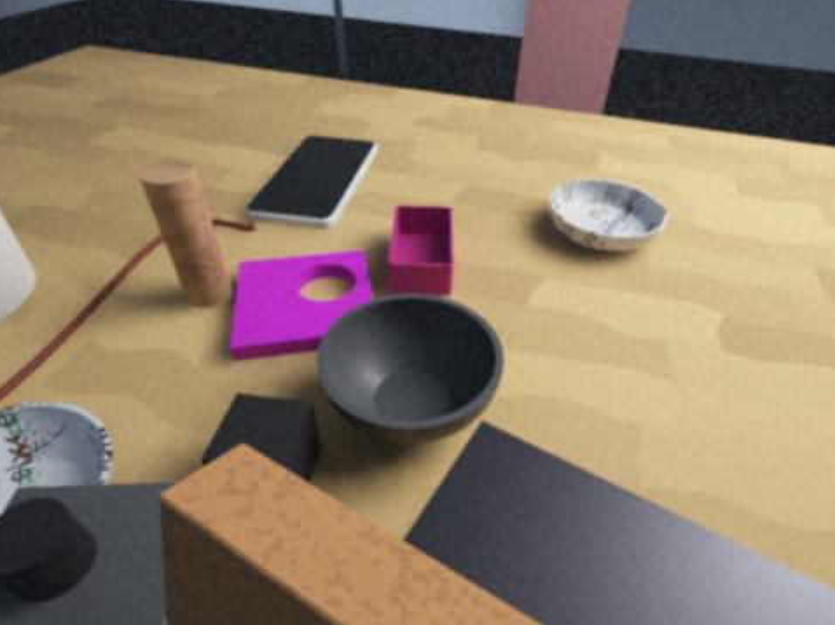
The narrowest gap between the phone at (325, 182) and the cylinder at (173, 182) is 7.2 cm.
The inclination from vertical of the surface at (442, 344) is 39°.
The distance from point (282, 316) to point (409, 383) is 8.6 cm.
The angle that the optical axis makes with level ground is 41°.
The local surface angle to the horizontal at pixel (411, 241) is 2°.
